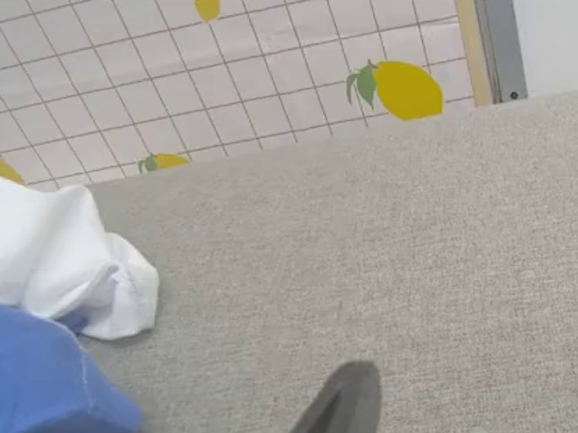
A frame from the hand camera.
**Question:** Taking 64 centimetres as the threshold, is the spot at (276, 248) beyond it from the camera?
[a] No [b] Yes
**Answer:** a

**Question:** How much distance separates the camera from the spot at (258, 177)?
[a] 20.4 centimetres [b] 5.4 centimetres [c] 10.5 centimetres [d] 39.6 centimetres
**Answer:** d

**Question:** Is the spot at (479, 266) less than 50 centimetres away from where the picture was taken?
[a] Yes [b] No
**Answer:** a

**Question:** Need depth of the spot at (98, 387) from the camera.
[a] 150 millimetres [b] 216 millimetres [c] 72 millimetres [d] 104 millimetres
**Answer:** b

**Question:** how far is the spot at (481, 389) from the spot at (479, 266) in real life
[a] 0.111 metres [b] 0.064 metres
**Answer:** b

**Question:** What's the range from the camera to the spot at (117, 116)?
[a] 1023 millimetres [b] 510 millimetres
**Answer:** a

